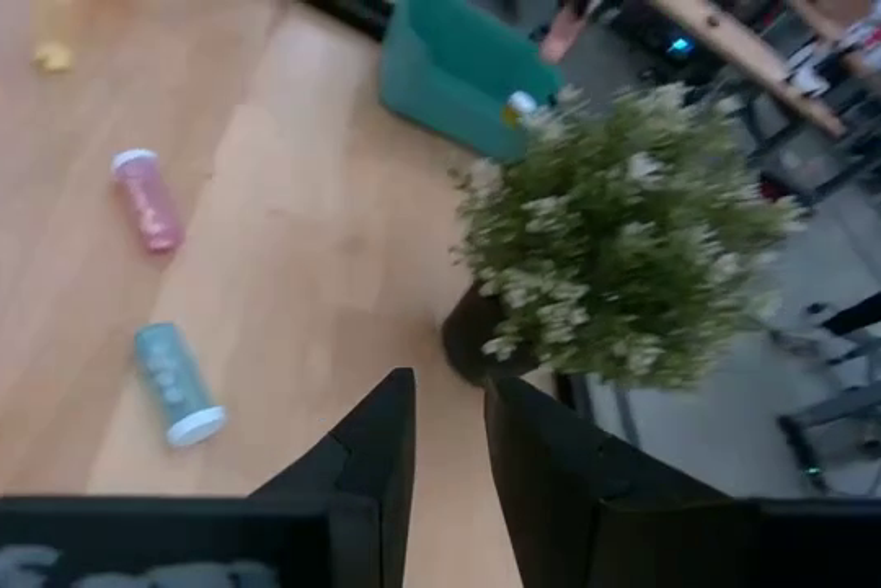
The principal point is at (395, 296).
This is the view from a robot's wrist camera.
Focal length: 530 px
### Could you work out the 3D offset from the gripper's fingertips to the pink bottle? Three numbers please, in cm, along the camera axes: x right, y down, z forward.
(-17.0, -10.0, 21.1)

### Find x, y, z, in cm, such that the plant is at the fingertip point plus (x, y, z) along the camera axes x right, y down, z forward.
(9.7, -5.1, 13.8)

